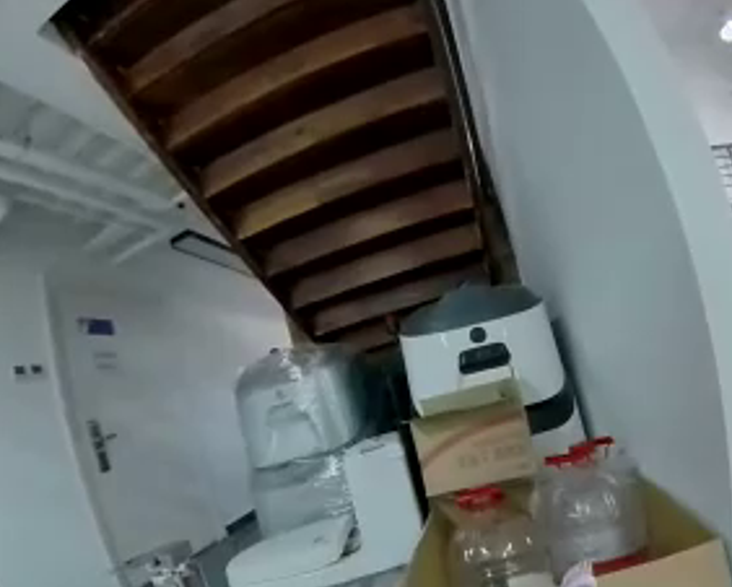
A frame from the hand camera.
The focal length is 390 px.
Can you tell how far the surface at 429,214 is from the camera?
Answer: Approximately 2.07 m.
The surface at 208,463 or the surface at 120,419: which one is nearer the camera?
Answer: It's the surface at 120,419.
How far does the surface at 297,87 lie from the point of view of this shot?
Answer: It's about 1.65 m away.
